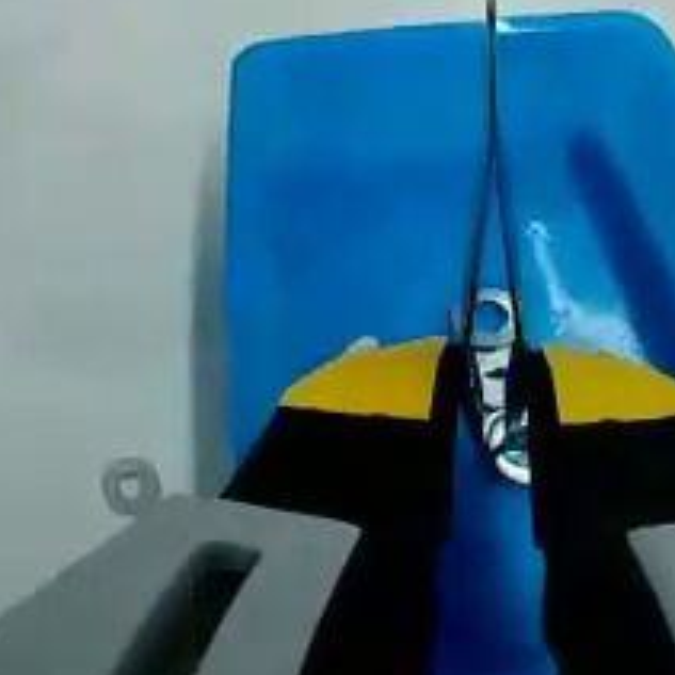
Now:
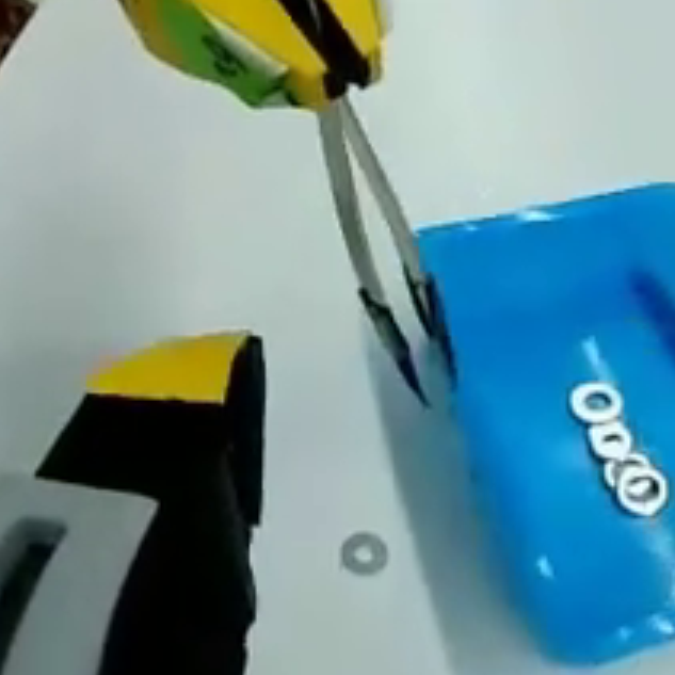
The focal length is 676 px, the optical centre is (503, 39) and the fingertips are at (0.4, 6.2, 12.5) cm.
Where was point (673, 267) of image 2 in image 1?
[620, 117]
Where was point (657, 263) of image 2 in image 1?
[601, 112]
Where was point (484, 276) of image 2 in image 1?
[387, 94]
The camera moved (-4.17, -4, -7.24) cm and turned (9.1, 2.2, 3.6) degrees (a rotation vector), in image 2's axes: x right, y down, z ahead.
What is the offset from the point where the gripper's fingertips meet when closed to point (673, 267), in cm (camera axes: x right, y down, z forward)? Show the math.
Match in image 1: (620, 117)
Lens distortion: too large to triangulate
Depth by eye ≈ 27.2 cm
Right of the camera ≈ 7.3 cm
Down from the camera ≈ 9.8 cm
Offset = (right, down, depth) − fingertips = (7.3, 9.8, 27.2) − (0.4, 6.2, 12.5) = (6.9, 3.6, 14.7) cm
Between the fingers? no
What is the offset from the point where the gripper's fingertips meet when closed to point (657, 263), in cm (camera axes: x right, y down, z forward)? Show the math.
Match in image 1: (601, 112)
Lens distortion: too large to triangulate
Depth by eye ≈ 28.1 cm
Right of the camera ≈ 6.8 cm
Down from the camera ≈ 9.9 cm
Offset = (right, down, depth) − fingertips = (6.8, 9.9, 28.1) − (0.4, 6.2, 12.5) = (6.4, 3.7, 15.6) cm
Between the fingers? no
